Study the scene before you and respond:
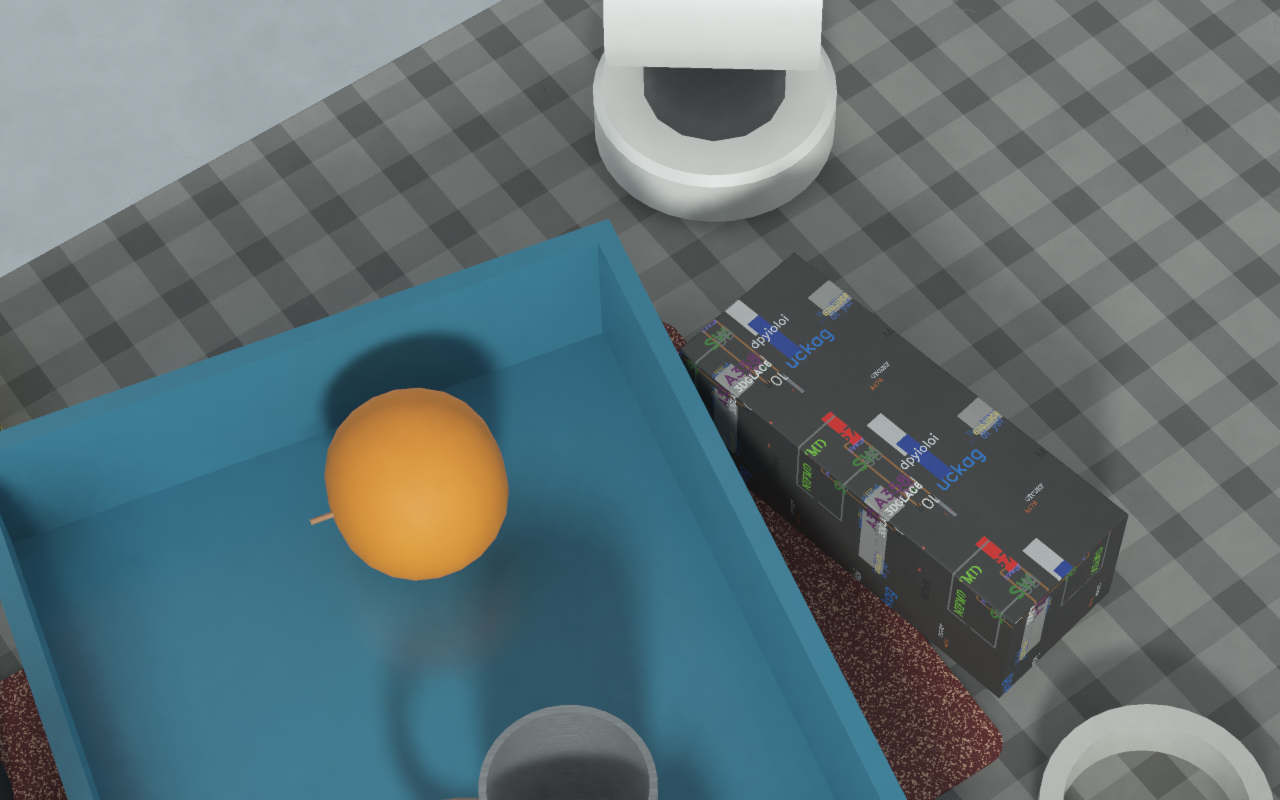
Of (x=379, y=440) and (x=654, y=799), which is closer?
(x=654, y=799)

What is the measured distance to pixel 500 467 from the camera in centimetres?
119.7

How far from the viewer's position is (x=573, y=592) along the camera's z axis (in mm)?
1228

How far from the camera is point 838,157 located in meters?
1.356

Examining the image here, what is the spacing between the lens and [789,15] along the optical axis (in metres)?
1.231

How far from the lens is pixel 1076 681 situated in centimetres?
120.3

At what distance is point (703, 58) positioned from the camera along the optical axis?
1.256m

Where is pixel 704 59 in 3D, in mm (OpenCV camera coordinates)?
(29, -152, 1257)

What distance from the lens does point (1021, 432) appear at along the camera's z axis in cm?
118.9

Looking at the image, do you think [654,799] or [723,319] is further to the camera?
[723,319]

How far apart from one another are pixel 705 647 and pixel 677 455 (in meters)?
0.086

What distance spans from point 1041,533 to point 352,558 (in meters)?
0.302

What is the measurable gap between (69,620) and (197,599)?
0.183ft

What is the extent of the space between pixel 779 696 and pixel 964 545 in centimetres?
10.7

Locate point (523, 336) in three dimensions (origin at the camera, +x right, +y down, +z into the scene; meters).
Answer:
(-0.053, -0.029, 1.277)

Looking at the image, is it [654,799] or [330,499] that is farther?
[330,499]

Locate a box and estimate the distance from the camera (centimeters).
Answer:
(904, 474), 117.9 centimeters

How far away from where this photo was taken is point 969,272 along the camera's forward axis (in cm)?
131.9
